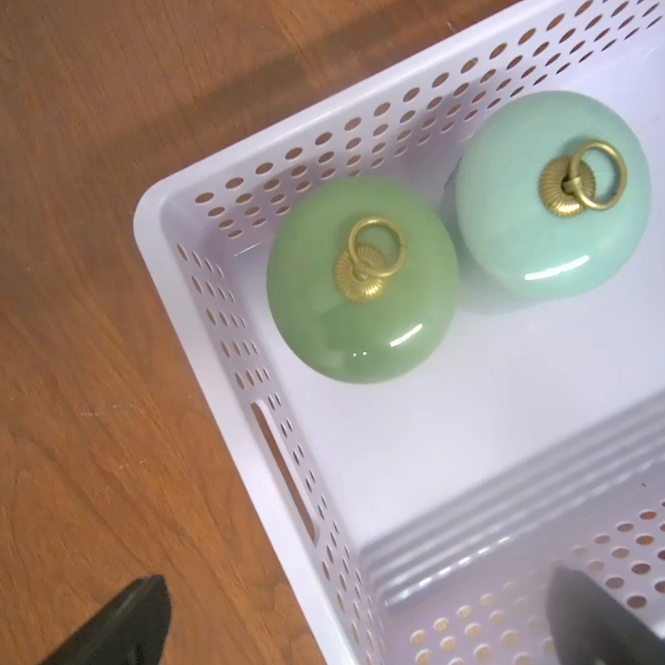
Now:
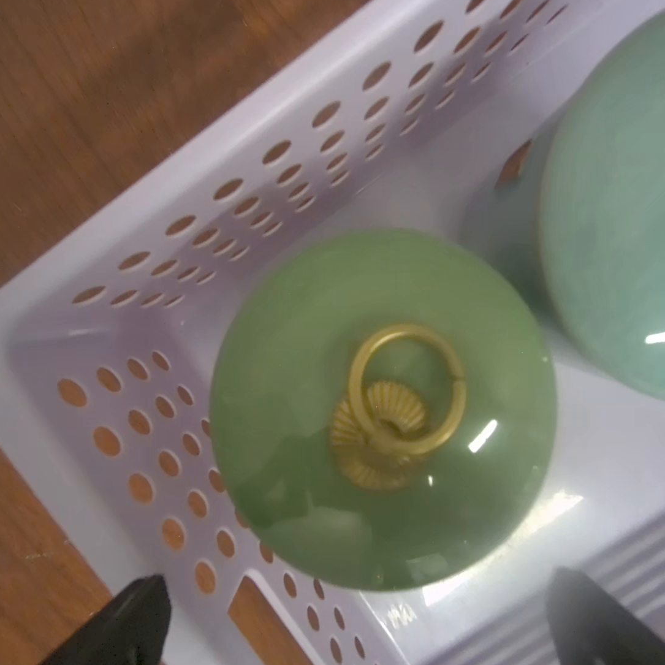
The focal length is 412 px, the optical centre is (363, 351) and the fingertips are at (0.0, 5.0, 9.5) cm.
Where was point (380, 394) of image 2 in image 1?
[363, 251]
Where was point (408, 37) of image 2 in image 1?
[399, 92]
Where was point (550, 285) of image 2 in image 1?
[460, 224]
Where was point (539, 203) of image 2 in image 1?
[455, 178]
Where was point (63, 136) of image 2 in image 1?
[176, 126]
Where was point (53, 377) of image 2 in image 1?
[175, 241]
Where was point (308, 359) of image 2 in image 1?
[327, 232]
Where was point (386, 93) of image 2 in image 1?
[386, 122]
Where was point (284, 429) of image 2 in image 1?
[311, 267]
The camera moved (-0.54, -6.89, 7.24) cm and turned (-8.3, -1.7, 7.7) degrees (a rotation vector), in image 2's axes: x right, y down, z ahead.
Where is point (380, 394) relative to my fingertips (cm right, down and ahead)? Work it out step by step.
In image 1: (363, 251)
Lens distortion: small
Corrected for the turn = (363, 251) rotated by (8.3, 1.7, -7.7) degrees = (357, 185)
Parallax in y = 185 - 394 = -209 px
Pixels from centre = 185 - 351 = -166 px
Depth = (focal length * move down - pixels from centre * move ahead) / parallax = (412 * (-6.89) - (-166) * 7.24) / (-209) = (-2838.68 - (-1201.84)) / (-209) = -1636.84 / (-209) = 7.8 cm
Right of the camera = (x - centre x) * depth / focal length = (380 - 363) * 7.8 / 412 = 0.3 cm
Down from the camera = (y - centre y) * depth / focal length = (394 - 351) * 7.8 / 412 = 0.8 cm
From the fingertips = (right, down, depth) - fingertips = (0.3, 0.8, 7.8) - (0.0, 5.0, 9.5) = (0.3, -4.2, -1.7) cm
Would closing now pinch that exact spot? no
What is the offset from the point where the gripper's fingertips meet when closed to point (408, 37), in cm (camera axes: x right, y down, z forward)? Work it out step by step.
In image 1: (399, 92)
Lens distortion: small, but non-square pixels can throw off triangulation
Depth by eye ~ 9.5 cm
Right of the camera ~ 1.1 cm
Down from the camera ~ -6.8 cm
From the fingertips = (right, down, depth) - fingertips = (1.1, -6.8, 9.5) - (0.0, 5.0, 9.5) = (1.1, -11.8, 0.0) cm
Would closing now pinch that exact spot? no
